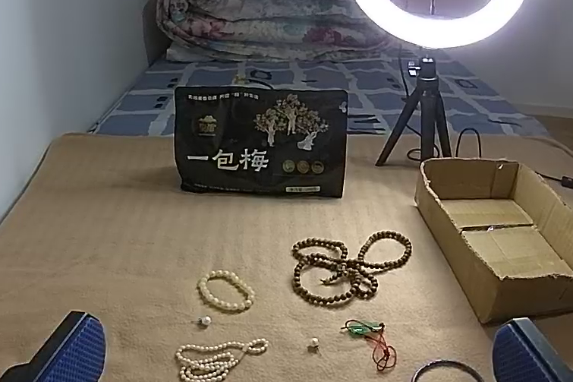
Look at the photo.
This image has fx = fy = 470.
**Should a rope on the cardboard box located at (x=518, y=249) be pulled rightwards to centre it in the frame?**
no

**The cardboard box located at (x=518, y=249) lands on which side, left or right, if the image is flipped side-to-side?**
left

